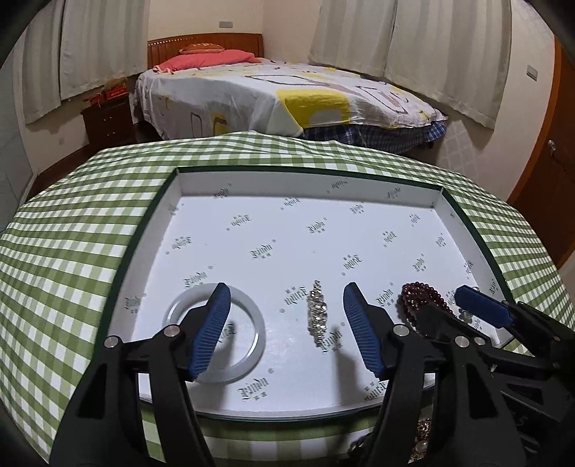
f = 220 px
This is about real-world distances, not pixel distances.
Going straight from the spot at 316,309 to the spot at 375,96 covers 908 millimeters.
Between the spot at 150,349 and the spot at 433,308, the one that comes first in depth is the spot at 150,349.
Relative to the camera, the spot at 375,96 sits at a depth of 731 millimeters.
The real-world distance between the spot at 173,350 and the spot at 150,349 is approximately 10 millimeters.
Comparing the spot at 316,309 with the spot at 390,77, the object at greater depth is the spot at 390,77.
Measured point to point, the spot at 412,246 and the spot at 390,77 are 1699 millimeters apart.
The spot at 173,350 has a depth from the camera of 64 millimeters.
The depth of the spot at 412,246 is 204 millimeters.
